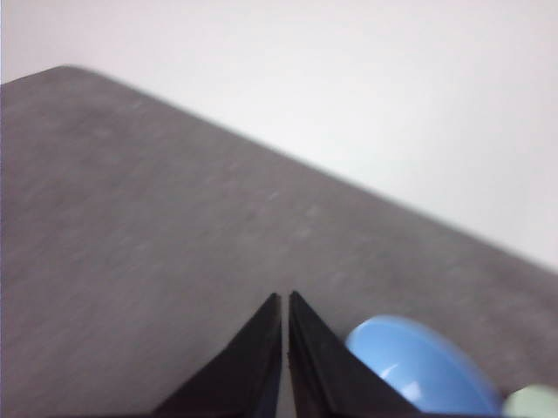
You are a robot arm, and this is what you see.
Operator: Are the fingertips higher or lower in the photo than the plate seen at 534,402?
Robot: higher
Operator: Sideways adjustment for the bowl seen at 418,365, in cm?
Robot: right: 11.3 cm
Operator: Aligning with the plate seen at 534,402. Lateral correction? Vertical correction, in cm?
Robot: right: 24.9 cm, then down: 25.1 cm
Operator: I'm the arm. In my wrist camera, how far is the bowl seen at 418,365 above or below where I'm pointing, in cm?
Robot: down: 17.6 cm
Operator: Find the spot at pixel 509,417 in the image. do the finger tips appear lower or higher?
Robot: higher
